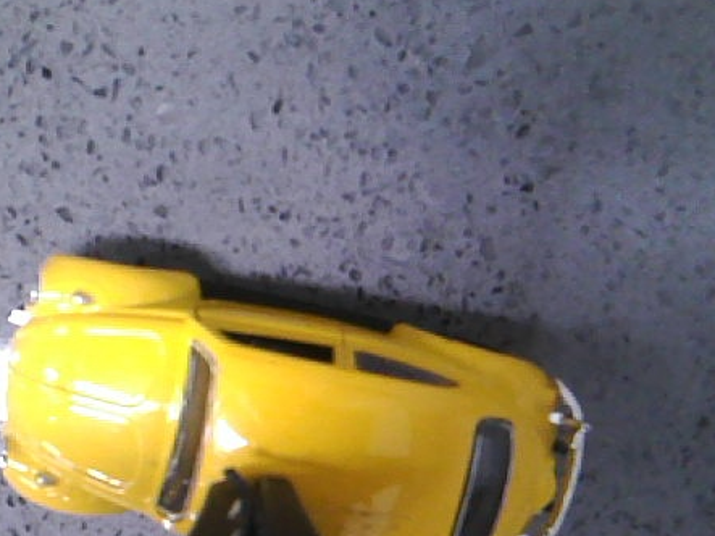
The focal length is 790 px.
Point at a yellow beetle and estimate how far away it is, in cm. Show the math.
Pixel: (426, 448)
Edges: (10, 366), (572, 492)
Span in the image = √((572 - 10)² + (492 - 366)²) = 576 px
Real span ≈ 10.3 cm
Depth = focal length · real span / span in the image = 790 · 10.3 / 576 = 14.1 cm
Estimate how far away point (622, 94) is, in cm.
16.0
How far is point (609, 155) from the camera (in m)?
0.161
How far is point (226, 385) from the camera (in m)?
0.127
